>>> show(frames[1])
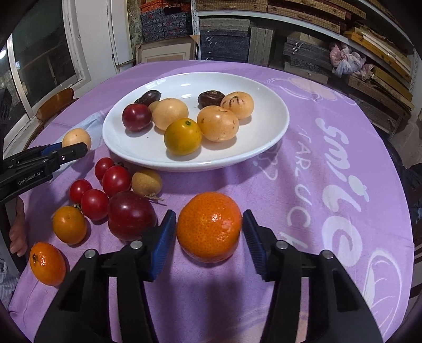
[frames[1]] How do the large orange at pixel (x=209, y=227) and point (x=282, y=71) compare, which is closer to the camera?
the large orange at pixel (x=209, y=227)
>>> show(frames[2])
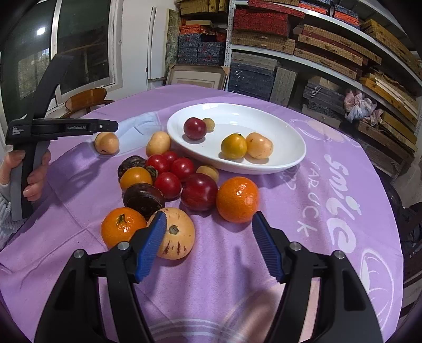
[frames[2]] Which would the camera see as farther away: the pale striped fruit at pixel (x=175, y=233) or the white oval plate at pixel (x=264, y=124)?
the white oval plate
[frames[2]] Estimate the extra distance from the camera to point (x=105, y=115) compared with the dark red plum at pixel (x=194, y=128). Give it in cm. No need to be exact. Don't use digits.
fifteen centimetres
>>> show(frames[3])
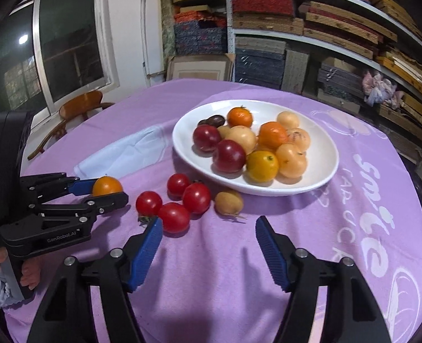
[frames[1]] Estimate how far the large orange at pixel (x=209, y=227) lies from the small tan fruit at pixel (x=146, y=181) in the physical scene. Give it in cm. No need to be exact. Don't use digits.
seven centimetres
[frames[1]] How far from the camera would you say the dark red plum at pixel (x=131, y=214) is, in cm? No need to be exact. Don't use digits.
ten centimetres
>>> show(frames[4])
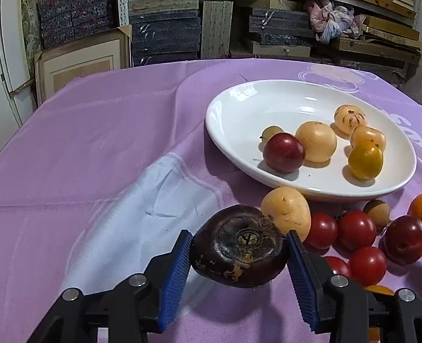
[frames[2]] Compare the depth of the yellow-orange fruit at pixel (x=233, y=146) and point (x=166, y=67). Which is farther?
point (x=166, y=67)
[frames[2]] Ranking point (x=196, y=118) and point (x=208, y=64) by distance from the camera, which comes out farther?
point (x=208, y=64)
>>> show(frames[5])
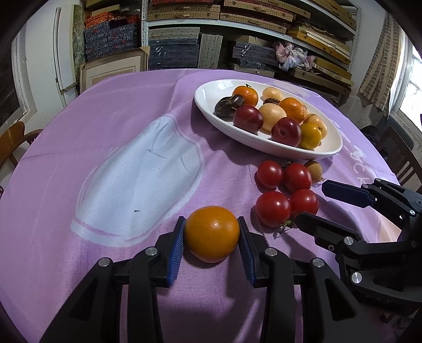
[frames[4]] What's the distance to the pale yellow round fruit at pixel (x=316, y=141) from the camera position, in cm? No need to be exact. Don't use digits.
twenty-one centimetres
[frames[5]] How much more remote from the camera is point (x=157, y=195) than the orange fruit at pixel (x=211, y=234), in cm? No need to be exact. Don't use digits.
five centimetres
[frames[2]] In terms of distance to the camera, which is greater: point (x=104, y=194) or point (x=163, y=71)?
point (x=163, y=71)
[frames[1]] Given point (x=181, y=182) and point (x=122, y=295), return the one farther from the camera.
point (x=181, y=182)
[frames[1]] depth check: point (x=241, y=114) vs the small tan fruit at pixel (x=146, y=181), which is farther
point (x=241, y=114)
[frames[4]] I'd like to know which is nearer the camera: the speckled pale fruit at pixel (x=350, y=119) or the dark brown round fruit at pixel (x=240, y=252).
the dark brown round fruit
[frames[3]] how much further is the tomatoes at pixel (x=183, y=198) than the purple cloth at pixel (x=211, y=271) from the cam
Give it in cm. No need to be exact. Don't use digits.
four centimetres
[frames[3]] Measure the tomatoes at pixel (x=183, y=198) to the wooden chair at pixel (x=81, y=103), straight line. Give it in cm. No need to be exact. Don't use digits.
one hundred six centimetres
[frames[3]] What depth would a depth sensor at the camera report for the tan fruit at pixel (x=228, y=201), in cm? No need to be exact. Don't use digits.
seventeen centimetres
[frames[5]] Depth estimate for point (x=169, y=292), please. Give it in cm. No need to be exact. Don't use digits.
nine centimetres
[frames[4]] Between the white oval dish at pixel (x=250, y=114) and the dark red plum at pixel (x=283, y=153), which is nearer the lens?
the dark red plum
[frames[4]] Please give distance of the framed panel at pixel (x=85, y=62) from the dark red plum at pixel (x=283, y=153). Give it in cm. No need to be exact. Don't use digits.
one hundred thirty-one centimetres
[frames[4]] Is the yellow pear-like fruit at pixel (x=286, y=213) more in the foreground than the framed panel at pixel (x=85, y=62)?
yes
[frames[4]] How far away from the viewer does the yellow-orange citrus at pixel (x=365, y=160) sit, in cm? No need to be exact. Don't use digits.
nineteen centimetres
